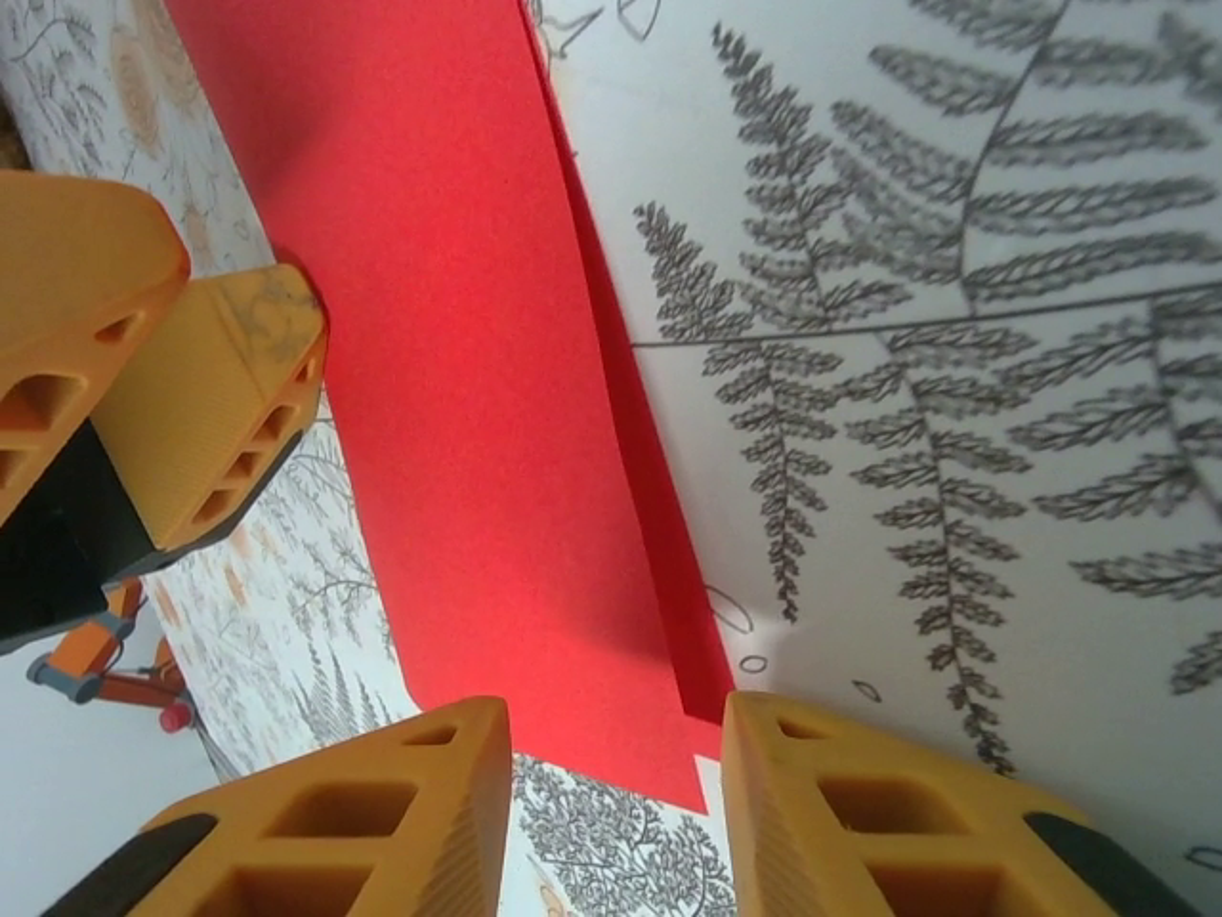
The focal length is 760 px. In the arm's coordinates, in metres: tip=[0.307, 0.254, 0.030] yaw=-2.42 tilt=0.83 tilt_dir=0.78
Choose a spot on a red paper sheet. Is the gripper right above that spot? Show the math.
Red paper sheet: pixel (388, 132)
Where the gripper would land: (695, 674)
Error right in the picture: about -0.064 m
Error up in the picture: about 0.064 m
Picture right, in the arm's axes = (cos(yaw), sin(yaw)) = (cos(-2.42), sin(-2.42)) = (-0.751, -0.661)
Picture up, in the arm's axes = (-sin(yaw), cos(yaw)) = (0.661, -0.751)
Move = error right * picture right + error up * picture up = -0.064 * (-0.751, -0.661) + 0.064 * (0.661, -0.751) = (0.090, -0.006) m
Goal = tip + move = (0.307, 0.254) + (0.090, -0.006) = (0.397, 0.248) m
Distance to move = sqrt(0.090^2 + (-0.006)^2) = 0.090 m
Lined up (within 0.02 m)? 0.090 >= 0.02, so no
